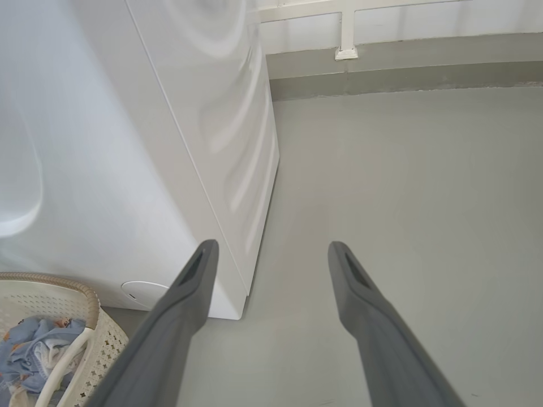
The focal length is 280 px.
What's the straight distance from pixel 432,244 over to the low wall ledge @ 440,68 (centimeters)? about 59.8 cm
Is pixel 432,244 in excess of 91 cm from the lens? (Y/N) N
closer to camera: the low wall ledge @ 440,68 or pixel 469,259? pixel 469,259
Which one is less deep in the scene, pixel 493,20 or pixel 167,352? pixel 167,352
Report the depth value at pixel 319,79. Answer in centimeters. about 87.3 cm
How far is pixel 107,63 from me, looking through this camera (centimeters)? about 15.9 cm
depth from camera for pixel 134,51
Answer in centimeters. about 18.0 cm
